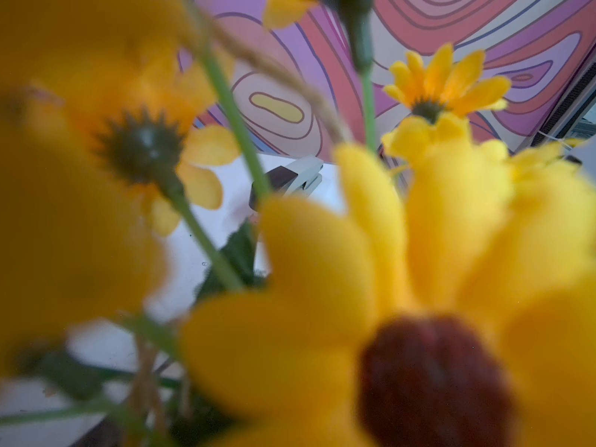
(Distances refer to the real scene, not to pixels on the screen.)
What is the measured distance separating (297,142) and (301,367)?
45.2 cm

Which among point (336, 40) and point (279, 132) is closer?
point (336, 40)

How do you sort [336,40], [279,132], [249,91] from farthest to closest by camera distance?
[279,132], [249,91], [336,40]

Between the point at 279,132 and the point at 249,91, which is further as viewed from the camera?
the point at 279,132

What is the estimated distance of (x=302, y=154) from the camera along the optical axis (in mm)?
486

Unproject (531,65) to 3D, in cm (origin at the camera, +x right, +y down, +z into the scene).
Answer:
(37.8, -24.0, 38.2)

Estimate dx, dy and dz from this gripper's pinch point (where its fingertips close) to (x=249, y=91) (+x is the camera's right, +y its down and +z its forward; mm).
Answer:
(-83, -253, 317)

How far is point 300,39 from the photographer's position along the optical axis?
1.196 ft

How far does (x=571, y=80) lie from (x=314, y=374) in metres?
0.623

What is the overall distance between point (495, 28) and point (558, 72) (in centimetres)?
14.2

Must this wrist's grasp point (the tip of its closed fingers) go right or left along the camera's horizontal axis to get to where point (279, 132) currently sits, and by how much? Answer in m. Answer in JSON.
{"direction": "left", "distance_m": 0.037}

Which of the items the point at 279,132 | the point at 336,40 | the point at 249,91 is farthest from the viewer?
the point at 279,132

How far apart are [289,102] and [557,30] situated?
0.418m

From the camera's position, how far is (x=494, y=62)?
0.381 m

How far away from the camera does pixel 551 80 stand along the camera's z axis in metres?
0.394

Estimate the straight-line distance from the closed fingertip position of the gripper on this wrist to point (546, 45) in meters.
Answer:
0.557

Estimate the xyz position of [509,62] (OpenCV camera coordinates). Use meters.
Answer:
(0.339, -0.242, 0.380)

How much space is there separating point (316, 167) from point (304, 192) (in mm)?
38

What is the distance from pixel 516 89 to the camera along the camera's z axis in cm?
40.7

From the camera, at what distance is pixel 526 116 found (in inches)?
17.12

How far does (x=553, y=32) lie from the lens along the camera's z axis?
1.165 feet

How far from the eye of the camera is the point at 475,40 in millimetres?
364

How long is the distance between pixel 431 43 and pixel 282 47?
22.6cm

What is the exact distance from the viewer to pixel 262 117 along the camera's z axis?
441 millimetres

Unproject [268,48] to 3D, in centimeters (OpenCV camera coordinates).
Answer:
(-4.4, -24.5, 37.2)
